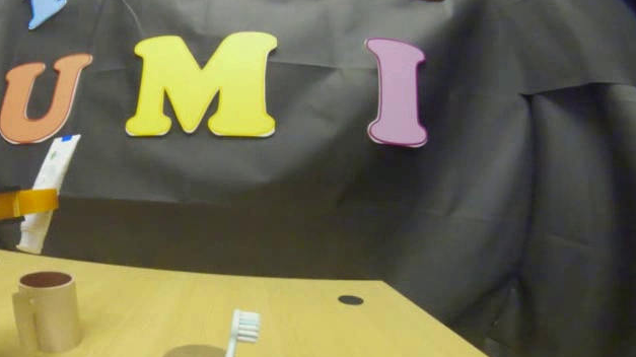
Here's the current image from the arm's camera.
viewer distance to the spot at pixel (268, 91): 76.6 centimetres.
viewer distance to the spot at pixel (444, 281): 86.0 centimetres.
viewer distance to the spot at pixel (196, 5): 76.0 centimetres.
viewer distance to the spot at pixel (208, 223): 72.9 centimetres.
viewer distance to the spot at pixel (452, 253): 86.2 centimetres.
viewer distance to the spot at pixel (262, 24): 78.3 centimetres.
